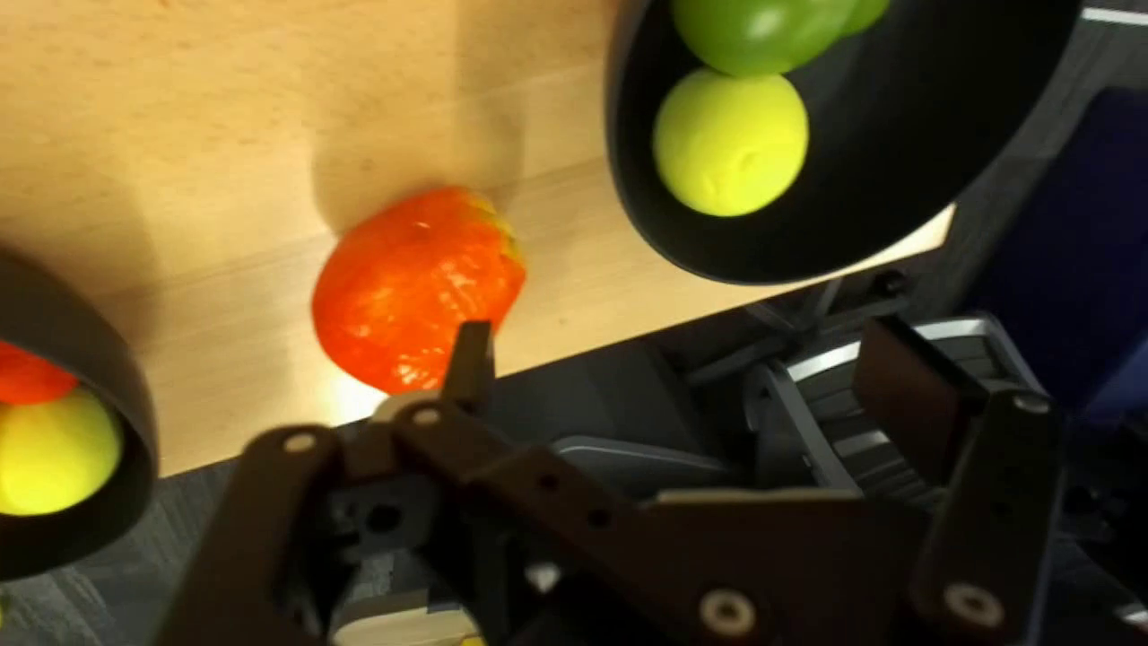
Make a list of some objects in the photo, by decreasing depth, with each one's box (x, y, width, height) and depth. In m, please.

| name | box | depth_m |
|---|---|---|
| black bowl | [606, 0, 474, 284] | 0.294 |
| yellow ball | [0, 388, 123, 128] | 0.269 |
| yellow ball | [653, 68, 156, 148] | 0.243 |
| red tomato | [312, 188, 214, 207] | 0.238 |
| black bowl | [0, 252, 157, 329] | 0.231 |

